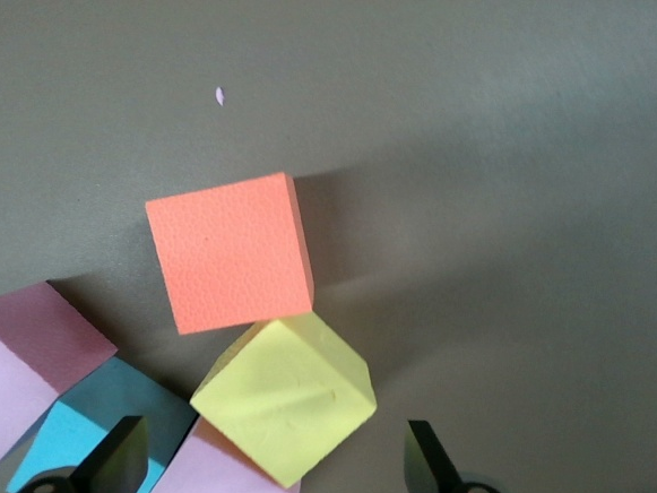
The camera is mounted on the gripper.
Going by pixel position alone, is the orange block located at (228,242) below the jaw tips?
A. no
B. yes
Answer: A
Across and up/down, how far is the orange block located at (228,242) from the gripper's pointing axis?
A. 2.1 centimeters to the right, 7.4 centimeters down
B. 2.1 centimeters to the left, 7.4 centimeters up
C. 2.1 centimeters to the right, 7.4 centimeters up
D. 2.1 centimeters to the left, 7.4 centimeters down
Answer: B
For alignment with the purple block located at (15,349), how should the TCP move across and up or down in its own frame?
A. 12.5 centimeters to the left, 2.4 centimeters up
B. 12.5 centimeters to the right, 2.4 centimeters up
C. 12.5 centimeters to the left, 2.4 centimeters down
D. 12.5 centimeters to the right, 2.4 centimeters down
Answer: A
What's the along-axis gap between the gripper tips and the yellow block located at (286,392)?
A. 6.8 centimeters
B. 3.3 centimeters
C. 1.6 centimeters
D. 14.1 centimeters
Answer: B
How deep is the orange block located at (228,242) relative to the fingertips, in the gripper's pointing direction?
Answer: 2.4 centimeters
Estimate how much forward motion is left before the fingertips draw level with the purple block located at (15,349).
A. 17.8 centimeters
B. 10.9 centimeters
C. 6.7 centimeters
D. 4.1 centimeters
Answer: D
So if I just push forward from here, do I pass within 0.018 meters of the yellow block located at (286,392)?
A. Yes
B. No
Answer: A
